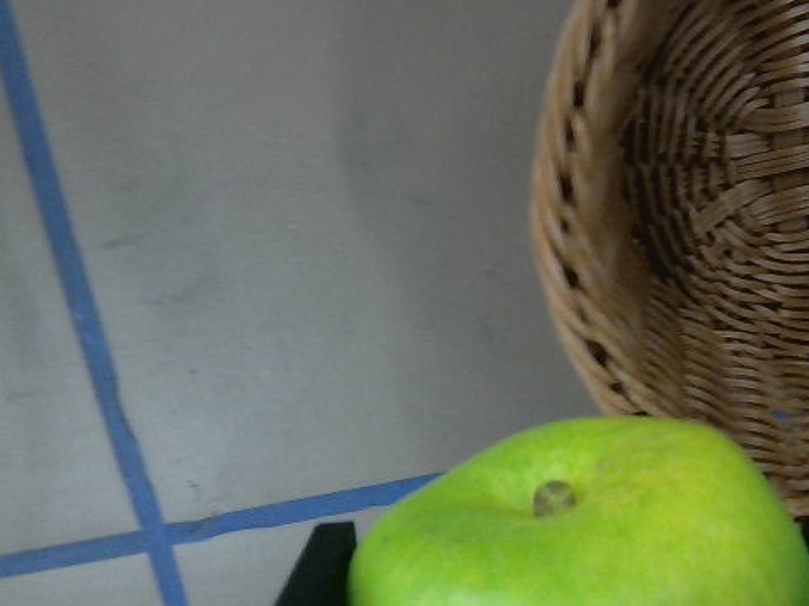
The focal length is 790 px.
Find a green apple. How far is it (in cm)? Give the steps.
Pixel: (593, 540)
Opposite edges: (361, 542), (803, 542)
Apparent size = 803 − 361 = 442 px
Real size ≈ 7.5 cm
Depth = focal length × real size / apparent size = 790 × 7.5 / 442 = 13.4 cm
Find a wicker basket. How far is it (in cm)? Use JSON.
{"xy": [794, 21], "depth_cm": 27.5}
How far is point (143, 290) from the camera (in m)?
0.292
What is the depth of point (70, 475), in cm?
30.6
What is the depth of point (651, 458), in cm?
14.2
